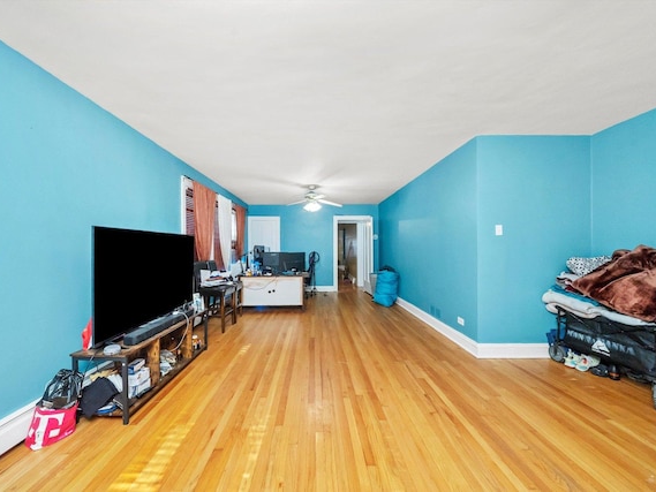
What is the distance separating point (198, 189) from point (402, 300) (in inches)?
171

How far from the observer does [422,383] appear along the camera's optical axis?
2.39 m

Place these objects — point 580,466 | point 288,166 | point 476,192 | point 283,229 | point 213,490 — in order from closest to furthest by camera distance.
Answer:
point 213,490 → point 580,466 → point 476,192 → point 288,166 → point 283,229

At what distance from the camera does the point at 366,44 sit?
155cm

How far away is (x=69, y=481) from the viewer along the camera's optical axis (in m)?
1.29

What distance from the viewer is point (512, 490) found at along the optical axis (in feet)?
4.44

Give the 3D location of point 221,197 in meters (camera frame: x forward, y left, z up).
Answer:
(4.84, 2.09, 0.95)

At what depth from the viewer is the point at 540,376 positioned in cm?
259

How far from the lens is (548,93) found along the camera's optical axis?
2193 millimetres

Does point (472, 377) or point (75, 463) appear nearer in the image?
point (75, 463)

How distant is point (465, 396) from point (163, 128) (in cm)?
381

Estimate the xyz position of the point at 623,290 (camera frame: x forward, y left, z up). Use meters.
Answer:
(2.29, -2.50, -0.38)

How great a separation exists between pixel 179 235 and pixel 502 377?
3.61m

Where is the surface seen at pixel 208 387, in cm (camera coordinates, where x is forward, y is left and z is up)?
(223, 109, -128)

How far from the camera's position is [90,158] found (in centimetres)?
204

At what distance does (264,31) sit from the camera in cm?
142

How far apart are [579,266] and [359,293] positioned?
4633 mm

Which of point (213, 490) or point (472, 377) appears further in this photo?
point (472, 377)

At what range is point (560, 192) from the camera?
3064 mm

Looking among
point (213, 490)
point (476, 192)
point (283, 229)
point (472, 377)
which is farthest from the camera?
point (283, 229)

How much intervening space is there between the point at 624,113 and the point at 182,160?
5.01 m

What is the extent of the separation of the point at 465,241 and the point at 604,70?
181 centimetres

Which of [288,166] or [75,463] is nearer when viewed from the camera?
[75,463]
